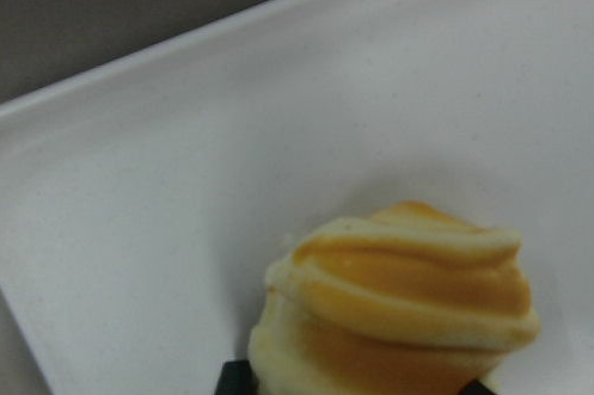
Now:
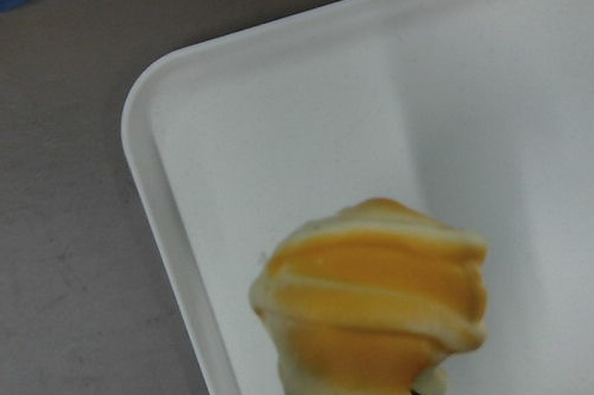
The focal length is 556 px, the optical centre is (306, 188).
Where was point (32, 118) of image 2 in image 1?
out of view
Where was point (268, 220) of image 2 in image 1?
[178, 362]
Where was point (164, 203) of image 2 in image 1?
[11, 346]
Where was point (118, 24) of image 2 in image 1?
out of view
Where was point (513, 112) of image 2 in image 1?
[567, 169]
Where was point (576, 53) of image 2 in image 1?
out of view
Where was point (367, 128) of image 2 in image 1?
[325, 210]
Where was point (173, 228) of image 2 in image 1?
[31, 382]
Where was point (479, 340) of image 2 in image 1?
moved
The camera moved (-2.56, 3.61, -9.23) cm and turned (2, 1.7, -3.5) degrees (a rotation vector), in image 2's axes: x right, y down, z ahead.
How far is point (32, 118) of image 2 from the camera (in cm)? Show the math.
Same point in image 1: out of view, so can't triangulate
Depth by eye ~ 23.3 cm
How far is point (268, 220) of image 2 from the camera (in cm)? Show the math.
Same point in image 1: (178, 362)
Lens distortion: small
With the camera's turn undone = (178, 362) rotated by (-2, -1.7, 3.5) degrees = (148, 376)
Disparity in y = 376 - 220 = 156 px
Pixels from centre = 376 - 188 = 188 px
Depth = (focal length * move down - pixels from centre * move ahead) / disparity = (556 * 3.61 - 188 * (-9.23)) / 156 = (2007.16 - (-1735.24)) / 156 = 3742.4 / 156 = 24.0 cm
